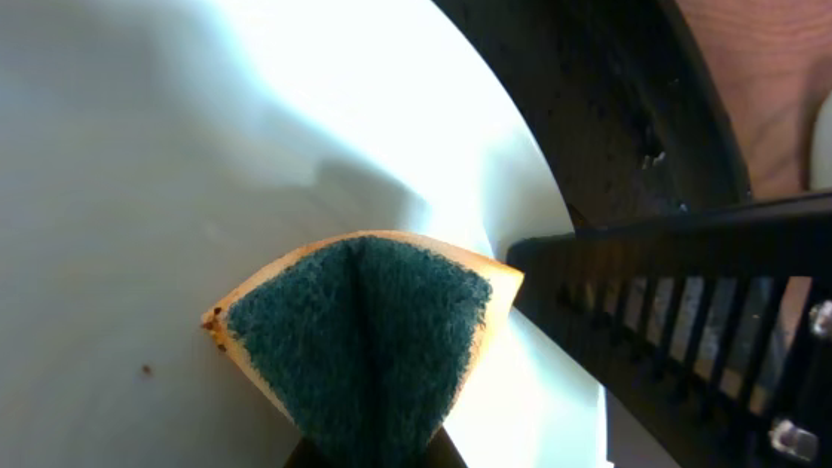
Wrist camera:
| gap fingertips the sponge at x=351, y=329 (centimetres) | 3 |
